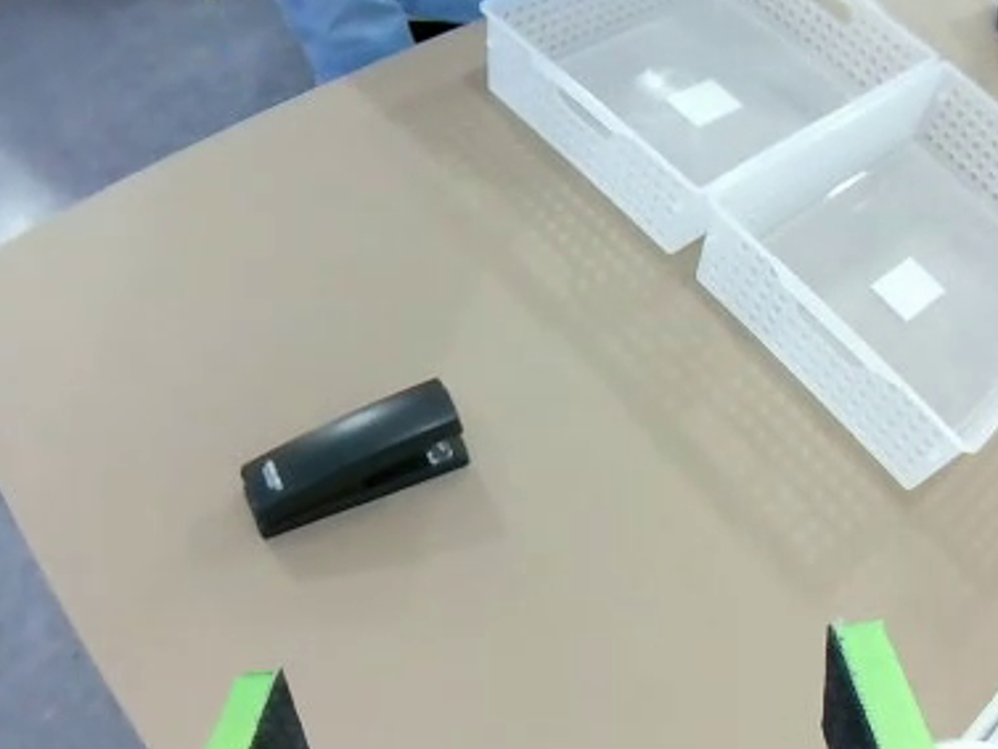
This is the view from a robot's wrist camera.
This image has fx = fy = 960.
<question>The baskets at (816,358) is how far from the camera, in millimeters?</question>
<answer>The depth is 545mm.</answer>
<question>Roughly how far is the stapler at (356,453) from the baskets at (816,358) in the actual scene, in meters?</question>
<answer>My estimate is 0.273m.</answer>
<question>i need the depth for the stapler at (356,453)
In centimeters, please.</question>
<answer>Approximately 47.7cm.</answer>
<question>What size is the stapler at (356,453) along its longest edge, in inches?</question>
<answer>Estimated 4.5in.</answer>
